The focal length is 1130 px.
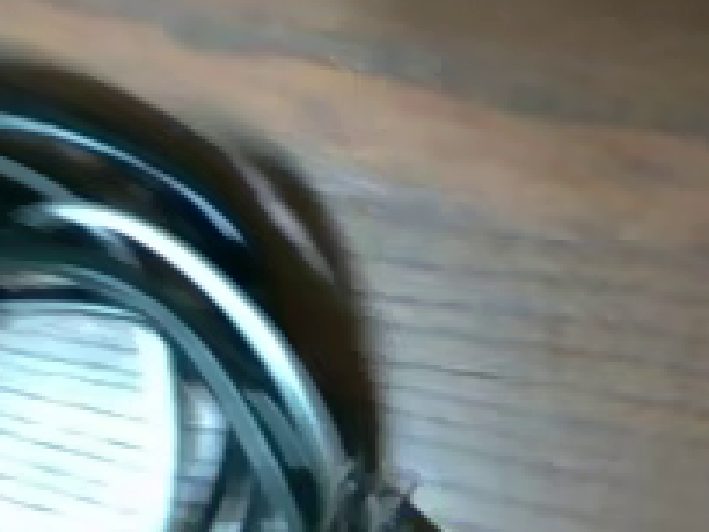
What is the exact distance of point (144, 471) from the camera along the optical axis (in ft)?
0.612

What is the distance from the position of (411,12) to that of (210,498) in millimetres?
82

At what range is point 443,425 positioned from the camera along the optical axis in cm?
18.2

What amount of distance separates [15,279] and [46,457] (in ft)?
0.108

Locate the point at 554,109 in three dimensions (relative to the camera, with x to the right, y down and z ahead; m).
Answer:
(0.027, -0.022, 0.171)

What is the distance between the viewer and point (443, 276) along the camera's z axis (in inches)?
6.98

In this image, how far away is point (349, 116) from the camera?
0.174 m

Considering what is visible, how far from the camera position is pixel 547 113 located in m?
0.171

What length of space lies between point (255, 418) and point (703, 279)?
0.213ft

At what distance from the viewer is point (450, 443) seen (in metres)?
0.182

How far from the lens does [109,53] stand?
0.174 meters

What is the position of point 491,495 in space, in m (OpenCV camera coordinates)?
(0.019, 0.034, 0.183)

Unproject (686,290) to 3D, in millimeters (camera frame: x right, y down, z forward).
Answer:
(44, 3, 175)

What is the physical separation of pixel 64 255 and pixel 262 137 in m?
0.036

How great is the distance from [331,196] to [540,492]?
5.3 cm

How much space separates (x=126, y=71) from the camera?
0.573ft

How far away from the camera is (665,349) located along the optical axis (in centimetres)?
17.7

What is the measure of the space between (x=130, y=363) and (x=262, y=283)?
0.026m
